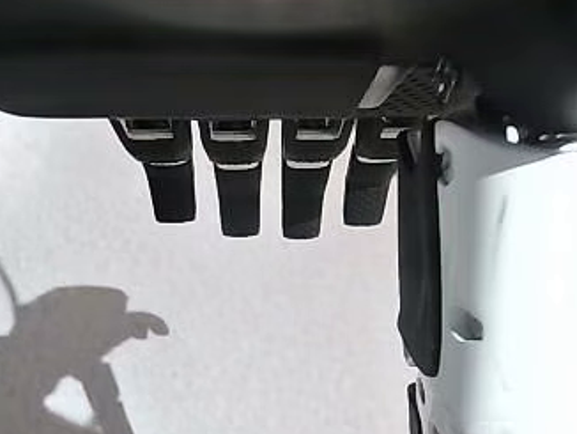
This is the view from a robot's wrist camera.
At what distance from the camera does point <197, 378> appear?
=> 22.9 in
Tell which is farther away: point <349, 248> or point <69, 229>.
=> point <349, 248>
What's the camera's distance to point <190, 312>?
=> 23.7 in
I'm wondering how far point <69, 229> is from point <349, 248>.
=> 13.2 in
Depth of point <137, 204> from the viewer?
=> 24.3 in
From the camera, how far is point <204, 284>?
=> 24.5 in
